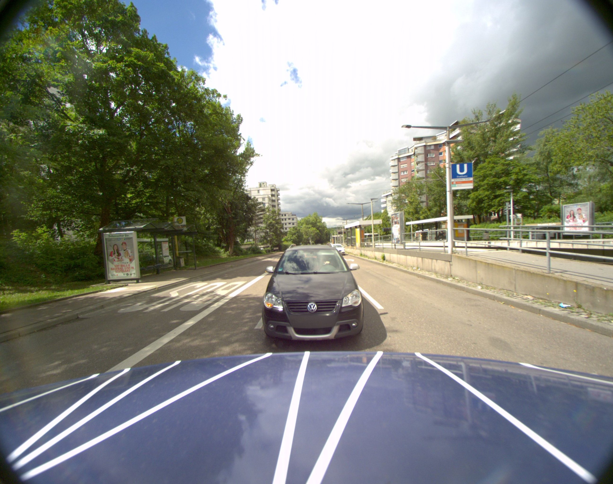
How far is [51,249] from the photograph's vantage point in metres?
11.0

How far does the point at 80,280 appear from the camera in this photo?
1062 cm

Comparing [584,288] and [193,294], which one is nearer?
[584,288]

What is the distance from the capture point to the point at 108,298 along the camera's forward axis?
7016mm

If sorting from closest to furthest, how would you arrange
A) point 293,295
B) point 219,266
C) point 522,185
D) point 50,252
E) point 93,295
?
point 293,295 → point 93,295 → point 50,252 → point 219,266 → point 522,185

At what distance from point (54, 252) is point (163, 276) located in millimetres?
5022

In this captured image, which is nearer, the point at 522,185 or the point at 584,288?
the point at 584,288

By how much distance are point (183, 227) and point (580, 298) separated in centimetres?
1537

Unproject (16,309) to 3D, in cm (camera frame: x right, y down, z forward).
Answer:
(-792, 176, 585)

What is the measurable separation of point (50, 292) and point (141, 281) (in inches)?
121

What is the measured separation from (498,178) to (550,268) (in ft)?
148

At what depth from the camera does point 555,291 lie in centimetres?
427

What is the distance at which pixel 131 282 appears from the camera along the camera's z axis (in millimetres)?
9084

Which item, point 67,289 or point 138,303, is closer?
point 138,303

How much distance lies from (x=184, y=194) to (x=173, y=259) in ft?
18.8

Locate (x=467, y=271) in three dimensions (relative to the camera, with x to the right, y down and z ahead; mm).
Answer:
(4974, 847, 6703)

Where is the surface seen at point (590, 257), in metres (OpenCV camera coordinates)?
(14.73, 0.69, 11.20)

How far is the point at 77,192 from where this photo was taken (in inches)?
390

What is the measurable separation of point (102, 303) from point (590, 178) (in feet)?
172

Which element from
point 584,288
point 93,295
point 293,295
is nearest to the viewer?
point 293,295

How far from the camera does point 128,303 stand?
648cm

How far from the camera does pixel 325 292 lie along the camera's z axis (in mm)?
3384

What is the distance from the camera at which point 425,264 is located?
928 cm
